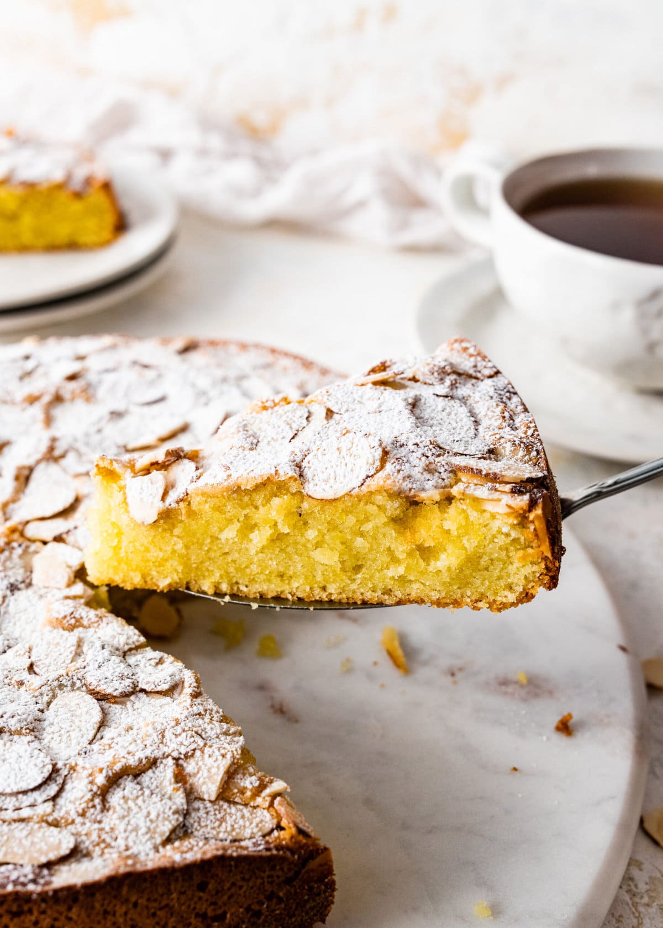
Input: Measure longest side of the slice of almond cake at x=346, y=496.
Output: ~11 centimetres
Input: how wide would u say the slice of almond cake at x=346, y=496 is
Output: ~5 centimetres
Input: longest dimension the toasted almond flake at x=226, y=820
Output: ~2 centimetres
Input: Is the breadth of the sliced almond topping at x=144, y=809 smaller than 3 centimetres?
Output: yes
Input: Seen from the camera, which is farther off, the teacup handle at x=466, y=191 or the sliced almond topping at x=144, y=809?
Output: the teacup handle
